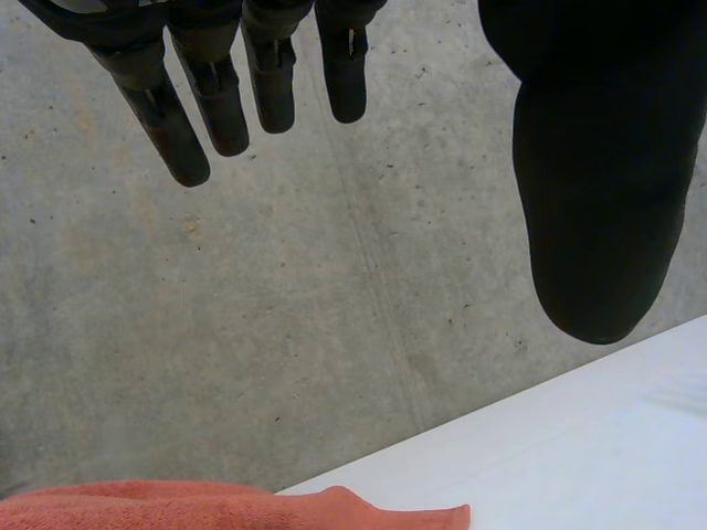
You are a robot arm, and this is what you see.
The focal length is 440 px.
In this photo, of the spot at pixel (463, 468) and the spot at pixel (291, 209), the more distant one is the spot at pixel (291, 209).
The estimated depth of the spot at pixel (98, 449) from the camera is 584 millimeters.
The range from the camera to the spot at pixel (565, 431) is 547 millimeters.
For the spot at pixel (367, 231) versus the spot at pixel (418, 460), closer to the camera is the spot at pixel (418, 460).
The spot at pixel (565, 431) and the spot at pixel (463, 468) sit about 140 millimeters from each other.
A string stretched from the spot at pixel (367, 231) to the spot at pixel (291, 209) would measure 125 millimeters.
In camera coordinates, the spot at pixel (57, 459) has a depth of 572 millimeters.
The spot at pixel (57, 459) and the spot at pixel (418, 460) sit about 482 millimeters from each other.
